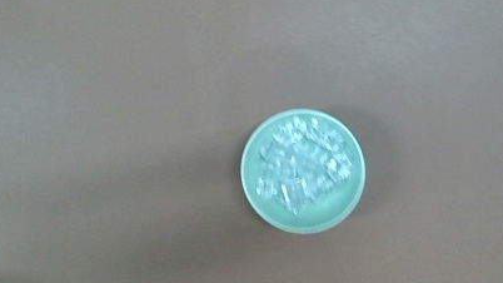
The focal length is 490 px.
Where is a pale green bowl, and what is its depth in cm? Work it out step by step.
Pixel: (327, 212)
Edge pixels: (240, 171), (364, 171)
Size in the image = 364 - 240 = 124 px
Real size ≈ 13.4 cm
Depth = focal length × real size / size in the image = 490 × 13.4 / 124 = 53.0 cm
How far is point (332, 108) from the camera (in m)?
0.565
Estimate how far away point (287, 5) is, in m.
0.549
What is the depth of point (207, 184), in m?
0.581
